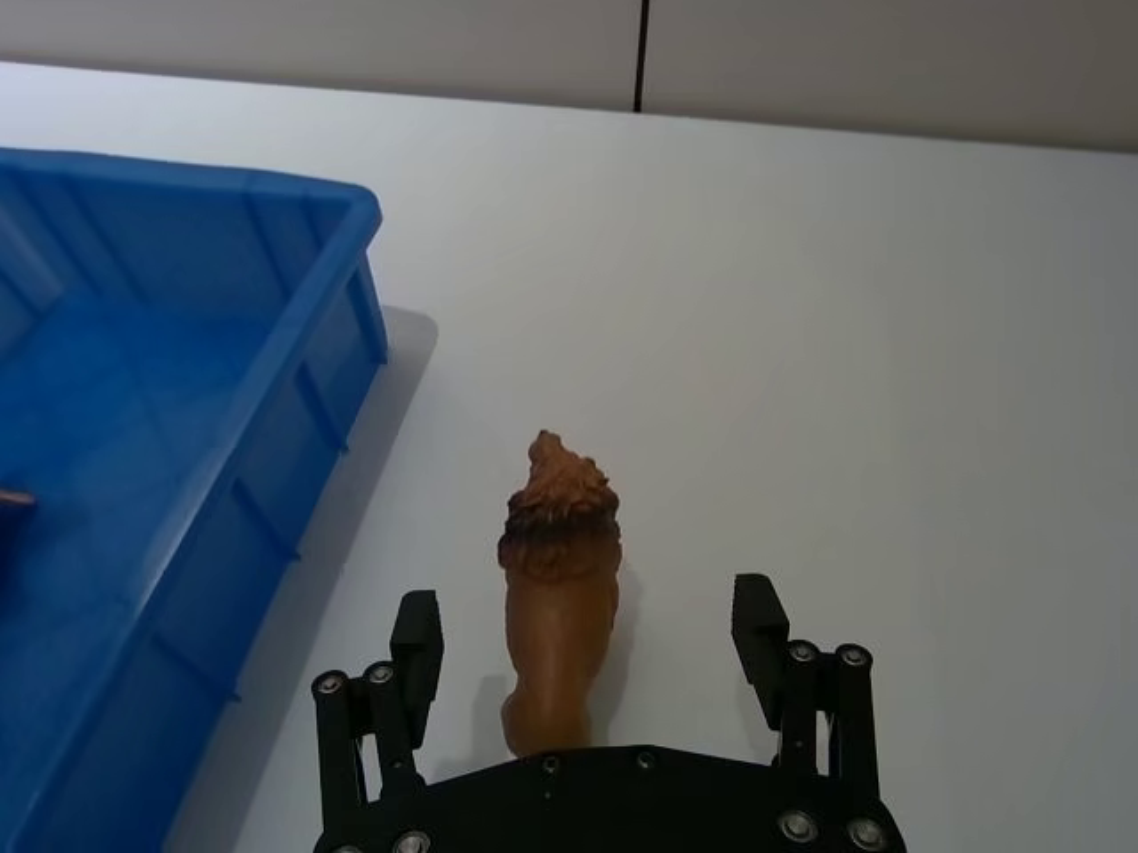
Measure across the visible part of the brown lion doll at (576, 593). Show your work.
Real size: about 3.0 cm
Endpoints: (505, 593), (617, 593)
Size in pixels = 617 - 505 = 112 px
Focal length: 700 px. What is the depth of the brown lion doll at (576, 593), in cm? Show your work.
Distance = focal length * real size / size in pixels = 700 * 3.0 / 112 = 18.8 cm
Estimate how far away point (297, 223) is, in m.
0.264
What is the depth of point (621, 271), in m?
0.336
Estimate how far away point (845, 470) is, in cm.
26.7
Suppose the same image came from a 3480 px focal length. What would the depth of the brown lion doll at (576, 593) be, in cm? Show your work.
Distance = focal length * real size / size in pixels = 3480 * 3.0 / 112 = 93.2 cm
